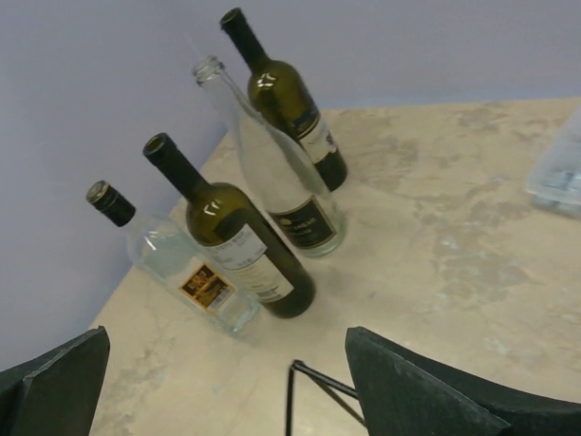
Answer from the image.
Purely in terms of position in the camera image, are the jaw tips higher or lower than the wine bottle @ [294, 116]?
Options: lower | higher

lower

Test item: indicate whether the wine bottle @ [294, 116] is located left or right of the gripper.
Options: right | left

right

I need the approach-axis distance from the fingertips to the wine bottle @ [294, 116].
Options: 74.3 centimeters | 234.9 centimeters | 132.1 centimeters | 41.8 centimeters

41.8 centimeters

